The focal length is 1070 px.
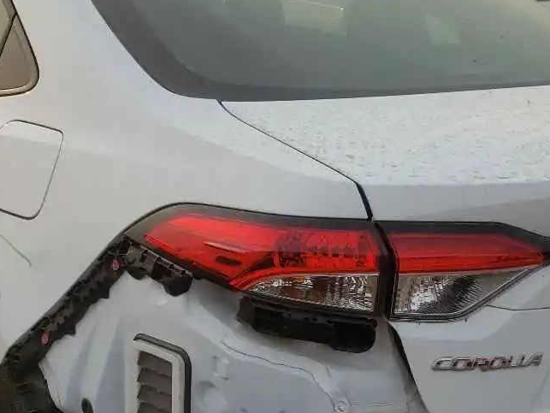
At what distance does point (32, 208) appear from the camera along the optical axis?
2134 mm

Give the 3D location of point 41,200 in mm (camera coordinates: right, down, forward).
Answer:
(-468, -12, 2119)

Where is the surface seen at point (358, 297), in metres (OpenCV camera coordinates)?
(0.14, 0.15, 1.75)

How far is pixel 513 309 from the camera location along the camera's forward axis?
5.99 feet

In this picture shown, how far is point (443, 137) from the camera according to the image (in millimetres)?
1991

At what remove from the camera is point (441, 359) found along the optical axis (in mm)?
1768

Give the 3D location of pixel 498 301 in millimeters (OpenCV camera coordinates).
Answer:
(375, 161, 1818)

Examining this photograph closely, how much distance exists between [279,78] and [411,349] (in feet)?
2.33

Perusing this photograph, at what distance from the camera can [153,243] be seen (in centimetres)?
186

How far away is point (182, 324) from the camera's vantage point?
181 cm

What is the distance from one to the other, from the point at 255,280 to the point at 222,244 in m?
0.08

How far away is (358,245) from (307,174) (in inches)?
5.9

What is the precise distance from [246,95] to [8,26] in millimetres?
680

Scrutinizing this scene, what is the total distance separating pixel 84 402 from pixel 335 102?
77 cm

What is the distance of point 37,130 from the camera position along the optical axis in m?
2.21

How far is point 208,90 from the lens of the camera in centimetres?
209

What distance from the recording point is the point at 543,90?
247cm

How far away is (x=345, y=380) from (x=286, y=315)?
0.15 meters
